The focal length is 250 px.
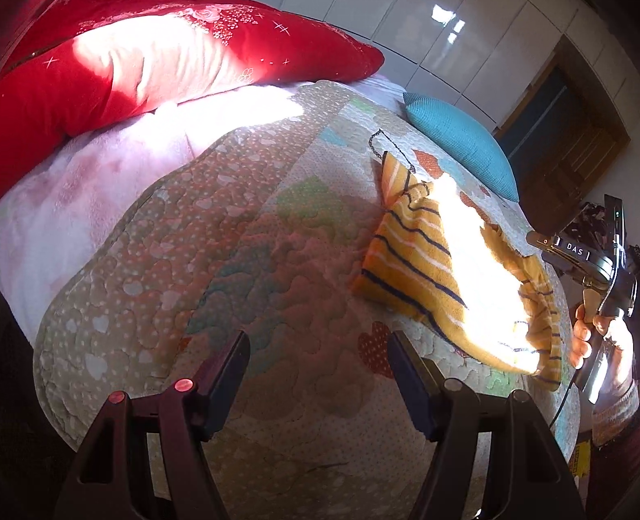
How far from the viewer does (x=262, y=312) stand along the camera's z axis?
0.515 ft

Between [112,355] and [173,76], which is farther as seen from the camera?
[173,76]

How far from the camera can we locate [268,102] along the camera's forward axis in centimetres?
35.3

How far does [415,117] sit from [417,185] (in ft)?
1.314

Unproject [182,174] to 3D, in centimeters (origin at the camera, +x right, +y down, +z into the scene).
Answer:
(-12.7, -8.1, 20.0)

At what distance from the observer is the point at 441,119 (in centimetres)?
53.6

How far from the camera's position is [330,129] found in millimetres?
368

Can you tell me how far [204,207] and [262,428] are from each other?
0.170 m

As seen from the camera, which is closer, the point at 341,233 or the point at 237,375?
the point at 237,375

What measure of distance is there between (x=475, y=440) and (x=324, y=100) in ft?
1.851

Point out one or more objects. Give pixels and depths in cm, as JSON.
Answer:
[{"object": "quilt", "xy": [240, 240], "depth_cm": 18.5}]

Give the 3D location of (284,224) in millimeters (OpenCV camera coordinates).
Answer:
(-31, -31, 216)

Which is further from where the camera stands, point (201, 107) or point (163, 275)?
point (201, 107)

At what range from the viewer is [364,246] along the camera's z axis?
0.802 ft

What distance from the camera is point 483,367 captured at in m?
0.211

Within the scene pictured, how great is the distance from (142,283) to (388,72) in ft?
7.382

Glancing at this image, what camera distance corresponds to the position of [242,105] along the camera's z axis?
12.87 inches

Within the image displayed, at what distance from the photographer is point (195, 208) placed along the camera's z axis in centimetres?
18.8
